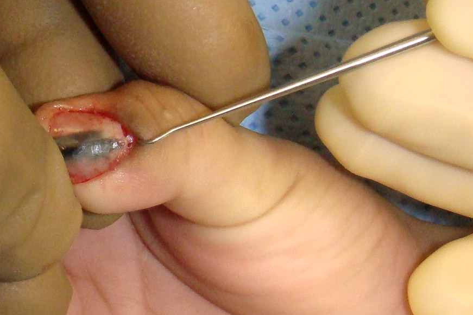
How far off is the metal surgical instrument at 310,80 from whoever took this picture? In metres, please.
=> That's 0.158 metres.
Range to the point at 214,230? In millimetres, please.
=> 194 millimetres.
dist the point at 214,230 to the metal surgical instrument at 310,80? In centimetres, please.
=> I get 5.0 centimetres.
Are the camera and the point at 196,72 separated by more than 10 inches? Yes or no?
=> no
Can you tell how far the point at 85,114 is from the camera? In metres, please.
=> Around 0.167 metres.
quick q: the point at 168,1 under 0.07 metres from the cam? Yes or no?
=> no
